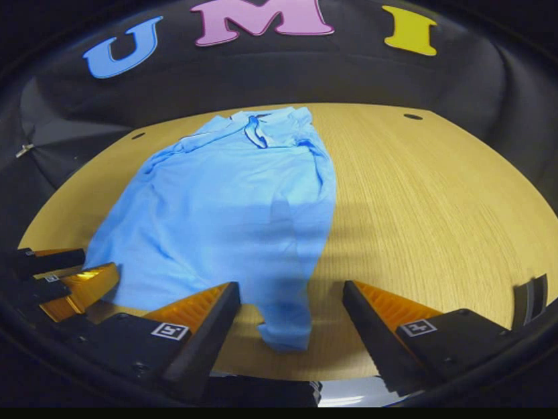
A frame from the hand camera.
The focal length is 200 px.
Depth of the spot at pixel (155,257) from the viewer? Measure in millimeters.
About 186 millimeters.
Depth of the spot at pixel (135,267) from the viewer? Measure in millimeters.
About 176 millimeters.
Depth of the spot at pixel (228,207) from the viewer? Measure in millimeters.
About 231 millimeters.
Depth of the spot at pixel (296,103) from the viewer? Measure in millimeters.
About 577 millimeters.
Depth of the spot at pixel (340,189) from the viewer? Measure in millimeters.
About 236 millimeters.
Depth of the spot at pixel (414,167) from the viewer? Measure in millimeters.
About 255 millimeters.
